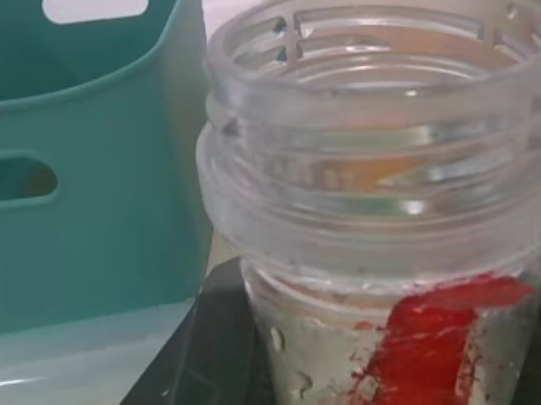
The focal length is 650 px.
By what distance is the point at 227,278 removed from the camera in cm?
7.7

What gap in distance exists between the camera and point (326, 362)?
0.065 m

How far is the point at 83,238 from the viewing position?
300 mm

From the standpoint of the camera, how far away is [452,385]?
0.063 metres

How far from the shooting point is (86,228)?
0.297 metres

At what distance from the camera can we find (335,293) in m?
0.062

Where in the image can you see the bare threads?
[387, 100]

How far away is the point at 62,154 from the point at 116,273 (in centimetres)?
6.7

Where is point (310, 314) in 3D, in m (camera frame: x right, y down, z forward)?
(0.004, 0.011, 0.064)

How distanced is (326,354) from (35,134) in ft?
0.763

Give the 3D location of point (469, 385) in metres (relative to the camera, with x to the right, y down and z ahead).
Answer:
(0.020, 0.019, 0.064)

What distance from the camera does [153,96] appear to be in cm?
28.4

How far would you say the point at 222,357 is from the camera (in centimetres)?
6.5

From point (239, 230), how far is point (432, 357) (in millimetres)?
23
